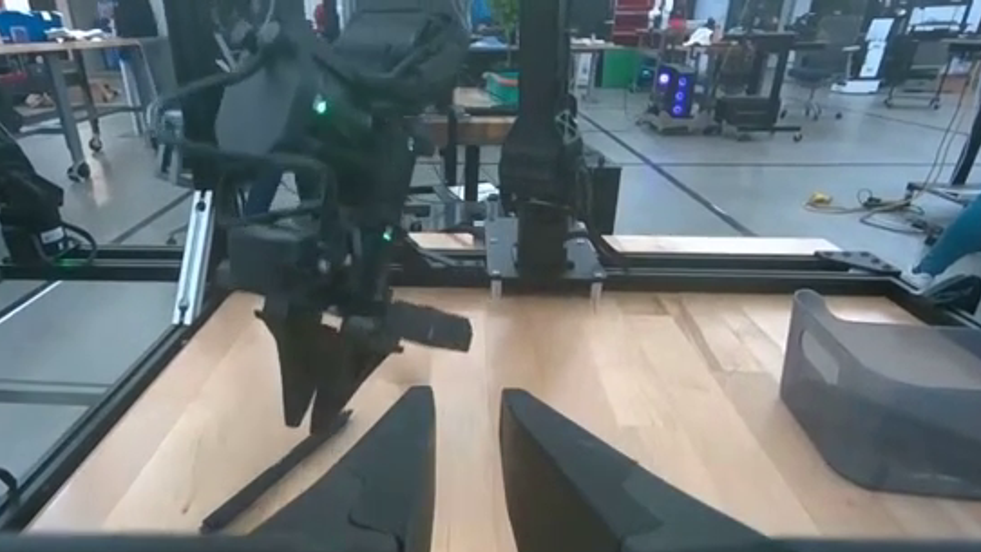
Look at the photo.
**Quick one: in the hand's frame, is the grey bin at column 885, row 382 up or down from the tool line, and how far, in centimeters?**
down by 9.6 centimetres

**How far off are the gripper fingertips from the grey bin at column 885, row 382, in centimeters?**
34.8 centimetres

